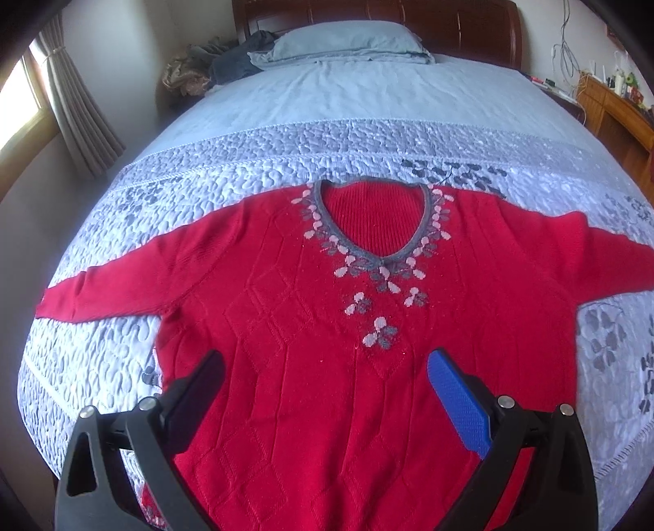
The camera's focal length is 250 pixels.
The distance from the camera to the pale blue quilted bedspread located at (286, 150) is 417 millimeters.
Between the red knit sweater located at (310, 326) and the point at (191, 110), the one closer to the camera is the red knit sweater located at (310, 326).
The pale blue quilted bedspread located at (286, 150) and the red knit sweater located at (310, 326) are 347 millimeters apart.
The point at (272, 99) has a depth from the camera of 610 millimeters.
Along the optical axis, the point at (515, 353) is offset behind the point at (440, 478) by 46 millimeters.
